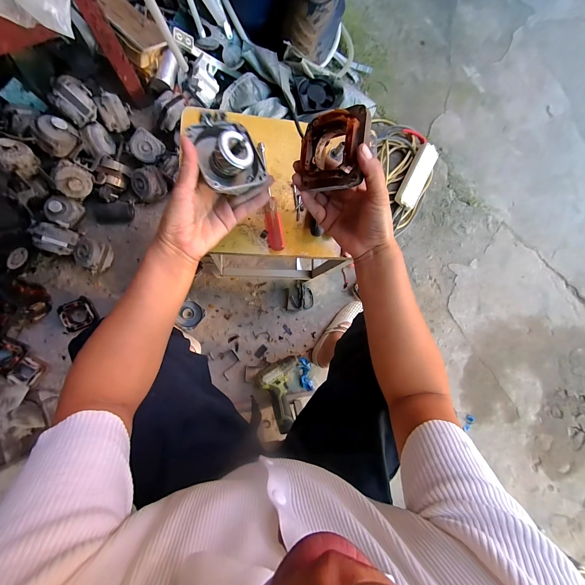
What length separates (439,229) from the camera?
0.984 m

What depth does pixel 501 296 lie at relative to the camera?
99.7cm

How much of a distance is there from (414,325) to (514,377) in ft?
3.272

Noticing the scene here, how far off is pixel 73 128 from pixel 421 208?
1089mm

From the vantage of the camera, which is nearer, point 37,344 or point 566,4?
point 37,344

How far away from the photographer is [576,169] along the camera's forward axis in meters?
1.123

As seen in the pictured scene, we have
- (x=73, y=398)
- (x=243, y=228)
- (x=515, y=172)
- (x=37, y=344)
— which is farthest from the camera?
(x=515, y=172)

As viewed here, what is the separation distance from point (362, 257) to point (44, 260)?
90.7cm

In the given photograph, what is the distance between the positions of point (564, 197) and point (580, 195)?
3.51 inches

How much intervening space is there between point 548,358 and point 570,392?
0.530ft

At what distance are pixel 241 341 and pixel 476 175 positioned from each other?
111.8 centimetres

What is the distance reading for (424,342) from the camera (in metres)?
0.336

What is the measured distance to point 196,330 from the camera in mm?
822

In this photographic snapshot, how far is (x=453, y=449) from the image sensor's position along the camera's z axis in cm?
25.3

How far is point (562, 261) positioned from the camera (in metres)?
1.106

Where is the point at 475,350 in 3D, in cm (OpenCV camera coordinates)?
(67.6, 21.3, 97.9)

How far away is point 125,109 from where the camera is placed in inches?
29.32

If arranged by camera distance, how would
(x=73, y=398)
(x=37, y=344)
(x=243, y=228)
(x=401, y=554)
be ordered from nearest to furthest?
(x=401, y=554)
(x=73, y=398)
(x=243, y=228)
(x=37, y=344)

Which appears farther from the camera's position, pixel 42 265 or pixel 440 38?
pixel 440 38

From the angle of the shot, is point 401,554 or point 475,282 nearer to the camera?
point 401,554

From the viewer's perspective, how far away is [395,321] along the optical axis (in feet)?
1.104

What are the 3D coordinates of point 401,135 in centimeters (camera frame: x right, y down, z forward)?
(38.9, -56.5, 95.0)

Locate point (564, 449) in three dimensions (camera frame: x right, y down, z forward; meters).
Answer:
(1.038, 0.599, 1.012)
